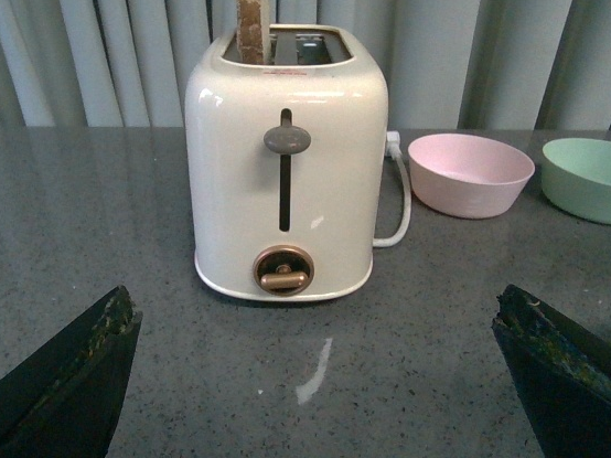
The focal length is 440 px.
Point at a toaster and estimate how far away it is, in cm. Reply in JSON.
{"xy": [287, 132], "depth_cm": 22.4}
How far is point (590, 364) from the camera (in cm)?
7.3
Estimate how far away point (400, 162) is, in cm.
49.5
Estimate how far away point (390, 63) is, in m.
0.608
